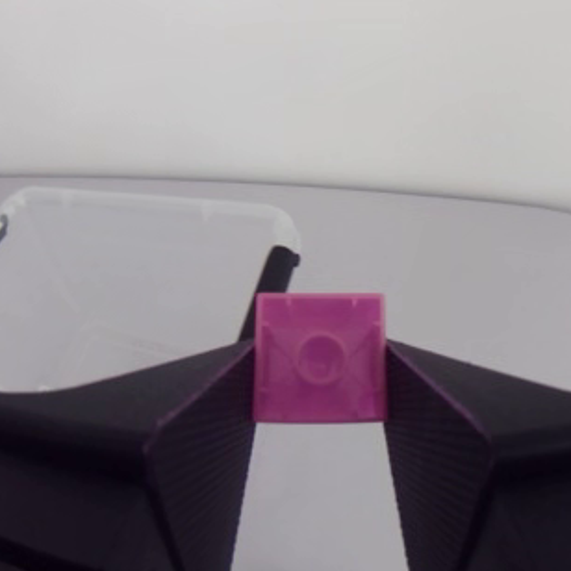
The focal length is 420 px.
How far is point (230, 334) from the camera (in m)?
0.38
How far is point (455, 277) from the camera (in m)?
0.48
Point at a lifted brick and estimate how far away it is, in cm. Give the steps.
Pixel: (319, 343)
Opposite edges: (319, 293), (319, 423)
Apparent size = 423 - 293 = 130 px
Physical size ≈ 3.1 cm
Distance = focal length · physical size / apparent size = 420 · 3.1 / 130 = 10.0 cm
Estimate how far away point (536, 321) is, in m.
0.42
